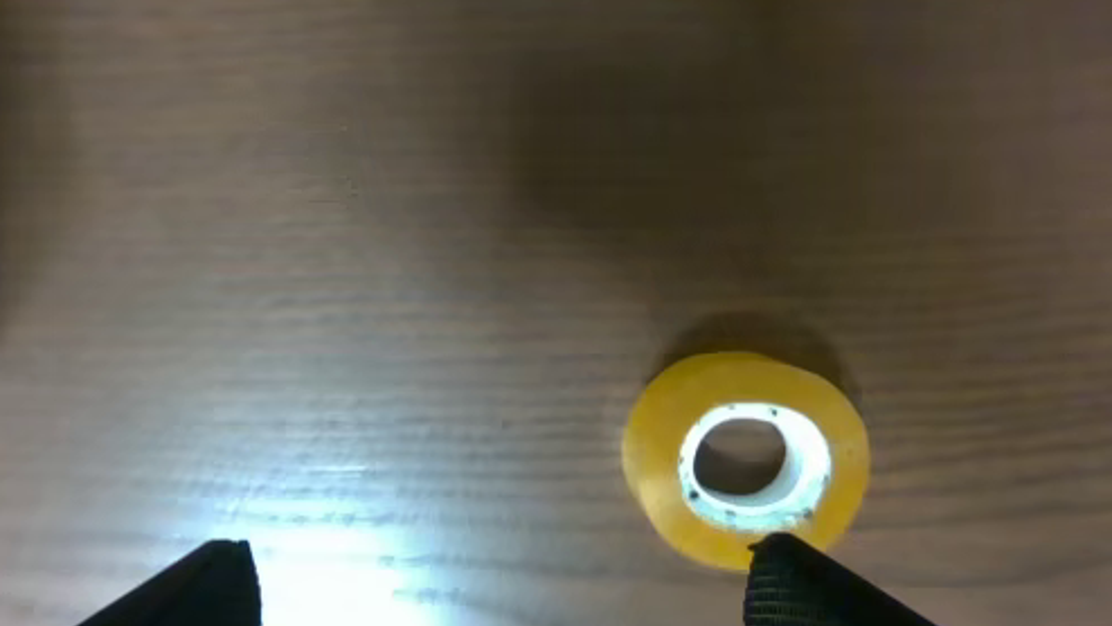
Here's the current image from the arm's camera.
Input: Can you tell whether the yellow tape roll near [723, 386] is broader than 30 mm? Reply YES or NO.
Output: YES.
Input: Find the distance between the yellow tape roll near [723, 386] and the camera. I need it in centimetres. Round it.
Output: 18
